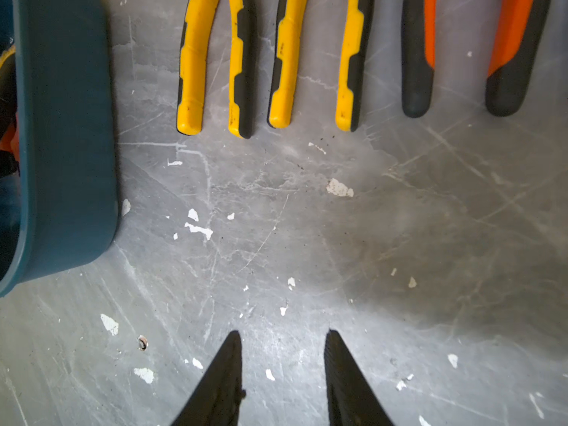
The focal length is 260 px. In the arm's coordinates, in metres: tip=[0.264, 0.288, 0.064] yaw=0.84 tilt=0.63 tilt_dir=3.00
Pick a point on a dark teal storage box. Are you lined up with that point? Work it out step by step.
Dark teal storage box: at (32, 227)
Going straight down, the gripper lands at: (315, 299)
Gap right in the picture: about -0.142 m
Gap up in the picture: about 0.038 m
Picture right, in the arm's axes = (cos(yaw), sin(yaw)) = (cos(0.84), sin(0.84)) = (0.667, 0.745)
Picture up, in the arm's axes = (-sin(yaw), cos(yaw)) = (-0.745, 0.667)
Move = gap right * picture right + gap up * picture up = -0.142 * (0.667, 0.745) + 0.038 * (-0.745, 0.667) = (-0.123, -0.080) m
Goal = tip + move = (0.264, 0.288) + (-0.123, -0.080) = (0.141, 0.208) m
Distance to move = sqrt((-0.123)^2 + (-0.080)^2) = 0.147 m
Lined up (within 0.02 m)? 0.147 >= 0.02, so no
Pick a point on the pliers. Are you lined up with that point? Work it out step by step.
Pliers: at (522, 31)
Going straight down, the gripper lands at: (315, 299)
Gap right in the picture: about 0.089 m
Gap up in the picture: about 0.115 m
Picture right, in the arm's axes = (cos(yaw), sin(yaw)) = (cos(0.84), sin(0.84)) = (0.667, 0.745)
Picture up, in the arm's axes = (-sin(yaw), cos(yaw)) = (-0.745, 0.667)
Move = gap right * picture right + gap up * picture up = 0.089 * (0.667, 0.745) + 0.115 * (-0.745, 0.667) = (-0.026, 0.143) m
Goal = tip + move = (0.264, 0.288) + (-0.026, 0.143) = (0.238, 0.431) m
Distance to move = sqrt((-0.026)^2 + 0.143^2) = 0.145 m
Lined up (within 0.02 m)? 0.145 >= 0.02, so no
